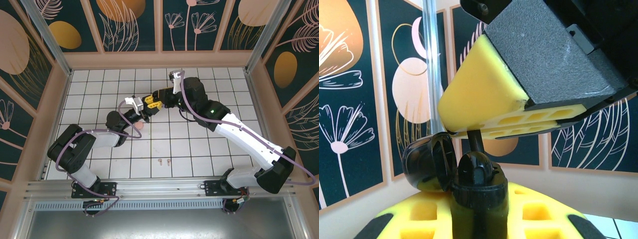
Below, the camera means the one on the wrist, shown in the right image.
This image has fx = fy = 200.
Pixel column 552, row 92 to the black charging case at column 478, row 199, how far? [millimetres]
The black charging case at column 478, row 199 lies at a distance from pixel column 552, row 92 of about 45 millimetres.
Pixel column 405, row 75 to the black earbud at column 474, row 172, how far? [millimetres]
The black earbud at column 474, row 172 lies at a distance from pixel column 405, row 75 of about 713 millimetres.
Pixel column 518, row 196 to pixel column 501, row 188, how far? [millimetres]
Pixel column 501, row 188 lies at a distance from pixel column 518, row 196 of about 15 millimetres.
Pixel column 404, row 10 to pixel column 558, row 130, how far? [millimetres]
Pixel column 558, row 130 lies at a distance from pixel column 404, row 10 of about 686 millimetres.
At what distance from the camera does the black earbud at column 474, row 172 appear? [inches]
The black earbud at column 474, row 172 lies at roughly 2.5 inches from the camera.
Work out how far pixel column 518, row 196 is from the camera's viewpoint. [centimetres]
The camera sees pixel column 518, row 196 at a depth of 7.3 centimetres.
